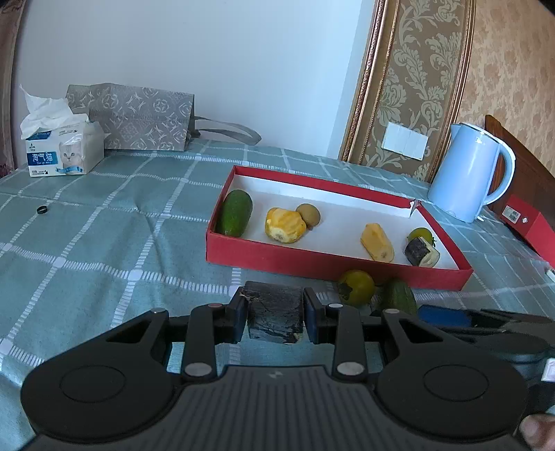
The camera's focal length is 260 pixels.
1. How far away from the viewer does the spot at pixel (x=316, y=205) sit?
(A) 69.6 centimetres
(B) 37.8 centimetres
(B) 37.8 centimetres
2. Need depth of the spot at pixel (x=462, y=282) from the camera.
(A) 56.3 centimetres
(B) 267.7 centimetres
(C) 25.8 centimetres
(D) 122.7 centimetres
(C) 25.8 centimetres
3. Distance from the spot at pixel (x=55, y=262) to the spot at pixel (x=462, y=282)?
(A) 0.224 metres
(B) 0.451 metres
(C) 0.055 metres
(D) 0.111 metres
(B) 0.451 metres
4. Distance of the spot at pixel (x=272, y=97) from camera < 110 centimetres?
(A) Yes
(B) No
(A) Yes
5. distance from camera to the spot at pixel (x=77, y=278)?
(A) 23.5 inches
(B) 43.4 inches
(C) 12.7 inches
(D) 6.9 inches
(D) 6.9 inches
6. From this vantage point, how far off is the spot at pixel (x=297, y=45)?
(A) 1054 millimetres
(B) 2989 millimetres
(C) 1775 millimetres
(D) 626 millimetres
(D) 626 millimetres
